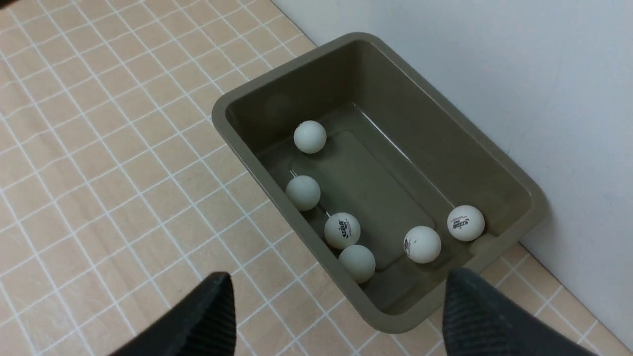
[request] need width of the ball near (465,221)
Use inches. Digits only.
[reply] 1.6
